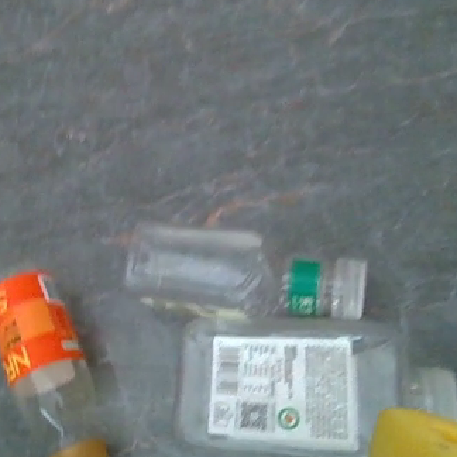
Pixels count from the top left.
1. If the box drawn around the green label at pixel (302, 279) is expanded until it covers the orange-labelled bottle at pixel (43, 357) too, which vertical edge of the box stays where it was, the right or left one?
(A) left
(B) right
B
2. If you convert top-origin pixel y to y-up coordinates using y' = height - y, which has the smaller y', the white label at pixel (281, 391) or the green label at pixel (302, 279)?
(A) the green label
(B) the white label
B
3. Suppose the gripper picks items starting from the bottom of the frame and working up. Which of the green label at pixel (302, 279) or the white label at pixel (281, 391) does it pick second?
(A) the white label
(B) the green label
B
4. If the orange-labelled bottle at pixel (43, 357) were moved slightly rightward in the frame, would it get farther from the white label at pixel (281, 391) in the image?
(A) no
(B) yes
A
